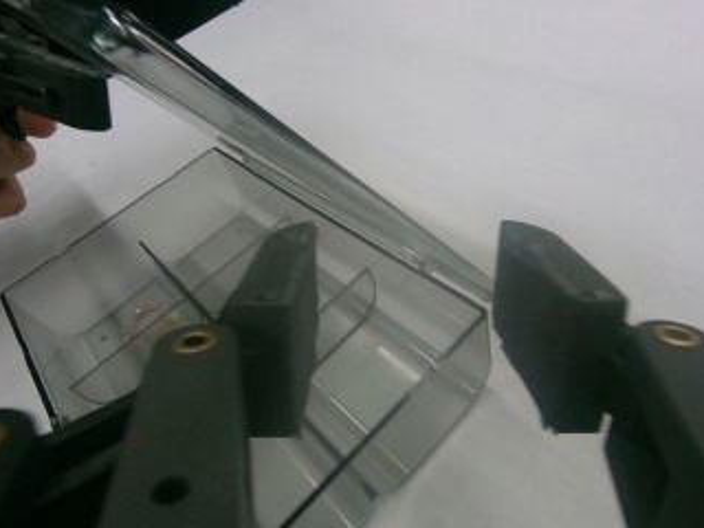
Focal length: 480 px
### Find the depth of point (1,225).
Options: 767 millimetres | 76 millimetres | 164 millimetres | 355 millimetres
355 millimetres

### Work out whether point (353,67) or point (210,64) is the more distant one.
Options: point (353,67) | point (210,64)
point (210,64)

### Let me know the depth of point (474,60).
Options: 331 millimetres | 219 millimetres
331 millimetres

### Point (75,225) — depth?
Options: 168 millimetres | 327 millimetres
327 millimetres

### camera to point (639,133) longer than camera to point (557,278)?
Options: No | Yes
Yes

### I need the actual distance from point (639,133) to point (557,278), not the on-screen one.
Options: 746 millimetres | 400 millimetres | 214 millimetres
214 millimetres

